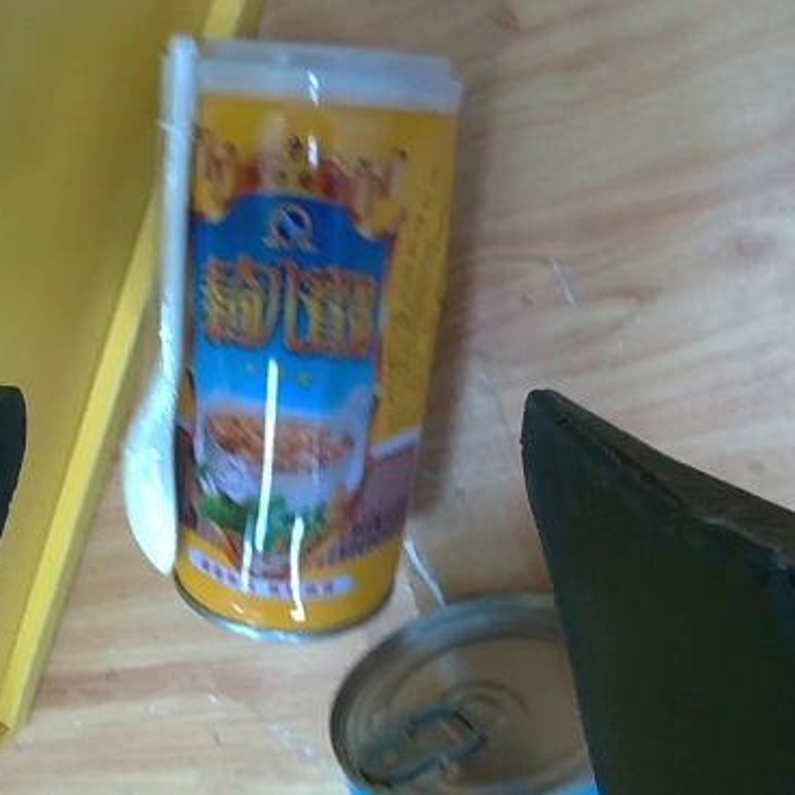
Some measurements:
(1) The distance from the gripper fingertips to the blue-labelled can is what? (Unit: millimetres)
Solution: 113
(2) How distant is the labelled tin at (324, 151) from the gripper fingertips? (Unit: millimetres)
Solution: 60
